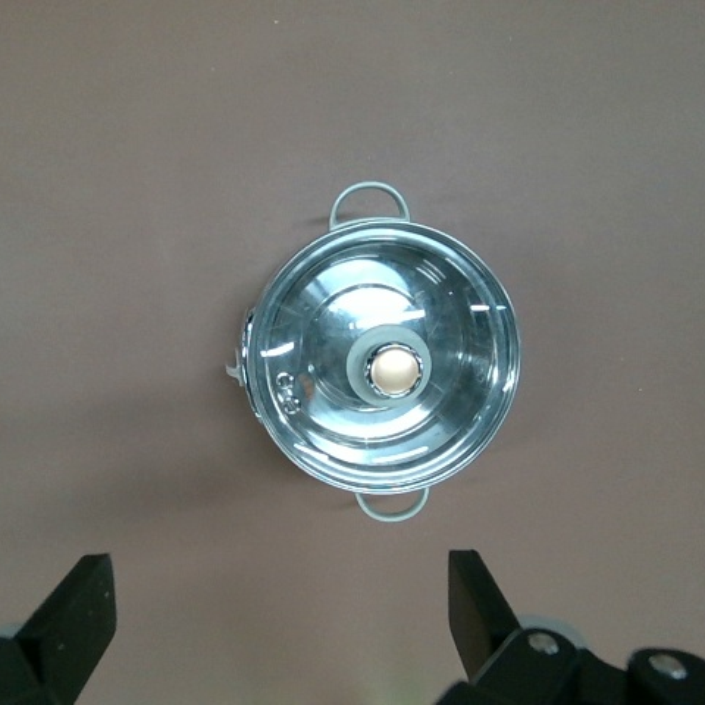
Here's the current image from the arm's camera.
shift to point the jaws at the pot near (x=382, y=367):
right by 6 cm and up by 2 cm
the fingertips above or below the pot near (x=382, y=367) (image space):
below
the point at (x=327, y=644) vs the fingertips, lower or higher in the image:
lower
